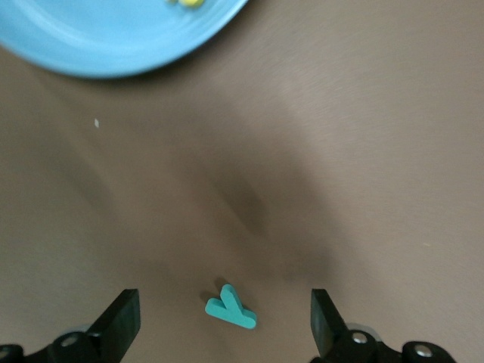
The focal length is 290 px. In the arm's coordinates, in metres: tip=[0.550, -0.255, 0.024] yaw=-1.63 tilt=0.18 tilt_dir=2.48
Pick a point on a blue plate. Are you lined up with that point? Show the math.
Blue plate: at (85, 38)
Where the gripper would land: (233, 268)
Offset right in the picture ≈ -0.076 m
Offset up in the picture ≈ 0.141 m
Picture right, in the arm's axes = (cos(yaw), sin(yaw)) = (cos(-1.63), sin(-1.63)) = (-0.059, -0.998)
Picture up, in the arm's axes = (-sin(yaw), cos(yaw)) = (0.998, -0.059)
Move = offset right · picture right + offset up · picture up = -0.076 · (-0.059, -0.998) + 0.141 · (0.998, -0.059) = (0.145, 0.068) m
New position = tip + move = (0.550, -0.255) + (0.145, 0.068) = (0.695, -0.187) m
Distance to move = √(0.145² + 0.068²) = 0.160 m
Lined up (within 0.02 m)? 0.160 ≥ 0.02, so no
